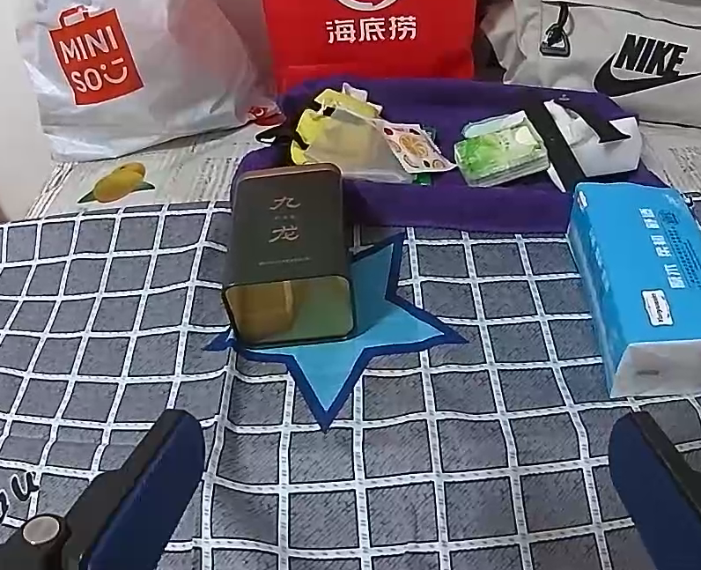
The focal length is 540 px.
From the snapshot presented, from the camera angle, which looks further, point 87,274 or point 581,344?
point 87,274

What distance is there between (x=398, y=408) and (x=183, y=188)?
1.039ft

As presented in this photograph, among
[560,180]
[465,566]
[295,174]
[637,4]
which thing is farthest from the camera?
[637,4]

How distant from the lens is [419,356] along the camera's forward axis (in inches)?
13.74

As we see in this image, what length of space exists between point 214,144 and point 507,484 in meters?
0.451

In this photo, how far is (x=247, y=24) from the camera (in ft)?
2.059

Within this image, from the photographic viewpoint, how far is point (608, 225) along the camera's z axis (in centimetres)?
33.9

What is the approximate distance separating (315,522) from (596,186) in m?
0.302

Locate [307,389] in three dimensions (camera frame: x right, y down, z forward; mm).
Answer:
(-27, 66, 336)

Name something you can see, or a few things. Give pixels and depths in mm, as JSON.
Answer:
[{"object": "blue tissue pack", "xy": [659, 295], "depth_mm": 287}, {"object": "grey Nike bag", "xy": [628, 44], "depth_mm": 496}, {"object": "white Miniso bag", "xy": [108, 9], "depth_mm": 420}, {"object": "checked tablecloth", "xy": [416, 537], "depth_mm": 262}, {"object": "dark tea tin", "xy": [289, 255], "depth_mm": 334}, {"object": "purple cloth", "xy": [469, 207], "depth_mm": 413}]

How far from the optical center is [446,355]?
0.344 metres

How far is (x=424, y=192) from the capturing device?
41.2 cm

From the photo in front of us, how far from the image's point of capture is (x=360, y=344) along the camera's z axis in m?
0.360

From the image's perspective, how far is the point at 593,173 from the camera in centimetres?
43.4

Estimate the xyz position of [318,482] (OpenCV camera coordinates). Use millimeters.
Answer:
(-19, 110, 289)

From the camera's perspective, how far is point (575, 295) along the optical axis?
0.372m

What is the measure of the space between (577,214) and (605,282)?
85 millimetres

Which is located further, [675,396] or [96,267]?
[96,267]
